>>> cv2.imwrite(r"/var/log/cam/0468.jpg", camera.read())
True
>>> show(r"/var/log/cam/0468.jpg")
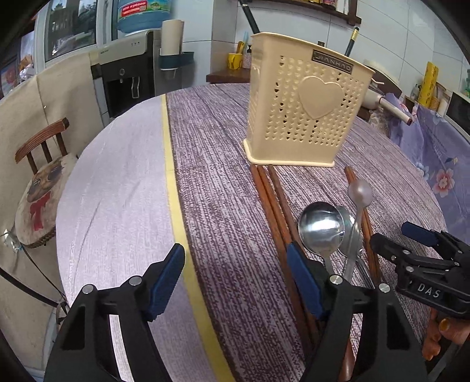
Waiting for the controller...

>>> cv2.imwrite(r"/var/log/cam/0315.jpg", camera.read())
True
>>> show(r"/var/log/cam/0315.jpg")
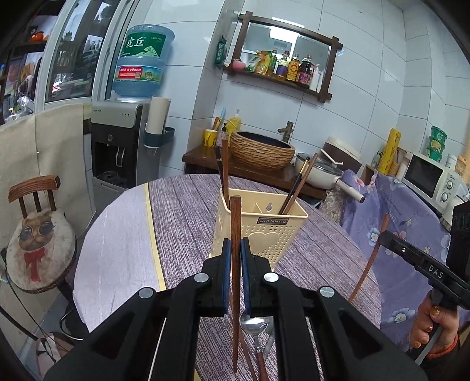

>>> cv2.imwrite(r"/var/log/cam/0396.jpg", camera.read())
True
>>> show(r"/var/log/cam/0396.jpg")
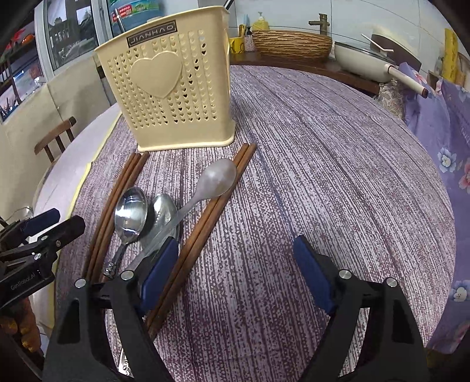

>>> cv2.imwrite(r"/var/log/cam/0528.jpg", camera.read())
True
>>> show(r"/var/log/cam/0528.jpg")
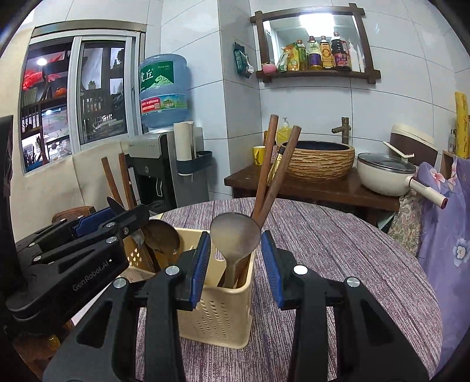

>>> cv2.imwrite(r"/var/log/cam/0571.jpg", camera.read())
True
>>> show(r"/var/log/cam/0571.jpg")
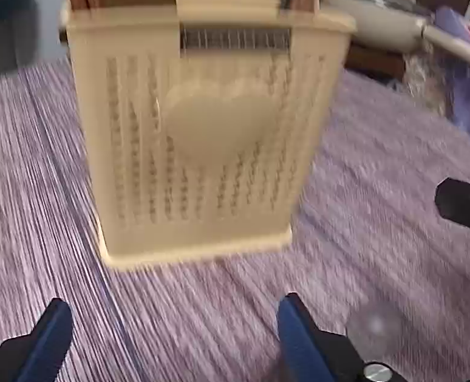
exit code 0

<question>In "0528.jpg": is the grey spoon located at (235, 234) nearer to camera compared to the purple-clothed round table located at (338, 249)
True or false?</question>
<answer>True.</answer>
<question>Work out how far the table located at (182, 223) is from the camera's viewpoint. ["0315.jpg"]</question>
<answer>Depth: 16.9 inches.</answer>
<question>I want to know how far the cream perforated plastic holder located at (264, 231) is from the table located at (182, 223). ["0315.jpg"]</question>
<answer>Roughly 9.2 inches in a straight line.</answer>
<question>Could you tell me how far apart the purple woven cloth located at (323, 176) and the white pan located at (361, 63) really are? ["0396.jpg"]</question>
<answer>Best guess: 24.9 inches.</answer>
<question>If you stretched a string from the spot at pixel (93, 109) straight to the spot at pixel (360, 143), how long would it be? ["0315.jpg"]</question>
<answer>Around 69.4 inches.</answer>
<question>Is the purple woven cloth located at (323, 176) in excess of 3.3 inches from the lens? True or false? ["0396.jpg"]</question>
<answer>True.</answer>
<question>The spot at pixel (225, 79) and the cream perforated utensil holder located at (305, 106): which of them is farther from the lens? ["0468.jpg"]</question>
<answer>The spot at pixel (225, 79), I'd say.</answer>
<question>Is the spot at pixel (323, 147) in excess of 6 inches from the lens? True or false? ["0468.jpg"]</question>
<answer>True.</answer>
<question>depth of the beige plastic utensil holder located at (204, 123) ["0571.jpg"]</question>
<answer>It's about 7.0 inches away.</answer>
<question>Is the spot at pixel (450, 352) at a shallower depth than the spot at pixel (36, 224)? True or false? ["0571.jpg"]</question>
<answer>True.</answer>
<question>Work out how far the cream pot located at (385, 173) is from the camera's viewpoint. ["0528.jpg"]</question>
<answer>Somewhere near 18.6 inches.</answer>
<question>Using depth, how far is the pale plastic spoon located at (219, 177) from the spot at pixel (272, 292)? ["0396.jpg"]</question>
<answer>I'd say 3.8 inches.</answer>
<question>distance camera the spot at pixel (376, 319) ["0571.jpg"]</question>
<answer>I'd say 8.5 inches.</answer>
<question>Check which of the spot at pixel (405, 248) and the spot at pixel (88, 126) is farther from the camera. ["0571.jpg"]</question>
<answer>The spot at pixel (405, 248) is further.</answer>
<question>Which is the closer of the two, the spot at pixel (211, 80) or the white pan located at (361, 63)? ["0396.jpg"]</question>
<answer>The spot at pixel (211, 80) is closer.</answer>
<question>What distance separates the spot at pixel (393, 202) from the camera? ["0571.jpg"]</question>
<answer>That's 12.6 inches.</answer>
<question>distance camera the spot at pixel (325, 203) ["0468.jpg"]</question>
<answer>Somewhere near 6.1 inches.</answer>
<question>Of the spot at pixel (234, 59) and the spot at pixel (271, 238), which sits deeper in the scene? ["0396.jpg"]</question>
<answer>The farther one is the spot at pixel (234, 59).</answer>
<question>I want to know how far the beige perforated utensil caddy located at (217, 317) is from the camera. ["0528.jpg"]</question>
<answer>Maybe 5.3 inches.</answer>
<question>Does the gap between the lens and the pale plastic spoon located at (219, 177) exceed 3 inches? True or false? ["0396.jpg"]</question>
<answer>True.</answer>
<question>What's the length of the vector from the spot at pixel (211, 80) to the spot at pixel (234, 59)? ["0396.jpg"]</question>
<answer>I'd say 27.7 inches.</answer>
